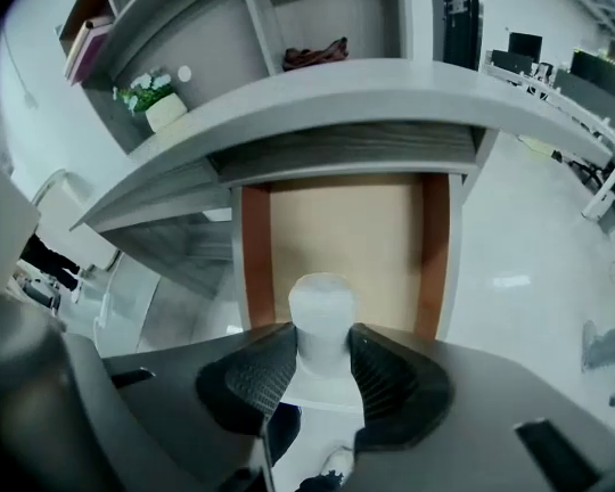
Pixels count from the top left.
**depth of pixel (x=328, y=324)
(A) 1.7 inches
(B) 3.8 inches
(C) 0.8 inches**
B

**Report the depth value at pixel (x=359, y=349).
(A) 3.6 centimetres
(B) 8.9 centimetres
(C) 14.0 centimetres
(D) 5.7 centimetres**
B

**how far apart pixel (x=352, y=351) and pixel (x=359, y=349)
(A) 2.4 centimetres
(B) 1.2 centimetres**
B

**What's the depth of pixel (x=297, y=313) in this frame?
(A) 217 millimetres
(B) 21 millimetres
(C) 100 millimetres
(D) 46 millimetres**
C

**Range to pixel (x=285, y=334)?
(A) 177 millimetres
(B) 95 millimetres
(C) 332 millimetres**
B

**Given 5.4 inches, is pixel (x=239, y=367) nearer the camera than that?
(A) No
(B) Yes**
B

